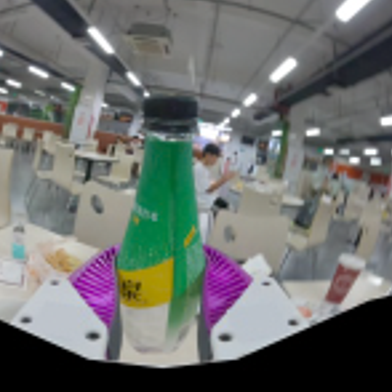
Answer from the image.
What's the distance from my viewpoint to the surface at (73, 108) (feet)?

17.6

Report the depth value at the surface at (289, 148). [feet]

20.7

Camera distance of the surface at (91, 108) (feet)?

17.1

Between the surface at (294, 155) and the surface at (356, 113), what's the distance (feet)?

7.9

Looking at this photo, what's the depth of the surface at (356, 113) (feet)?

17.1

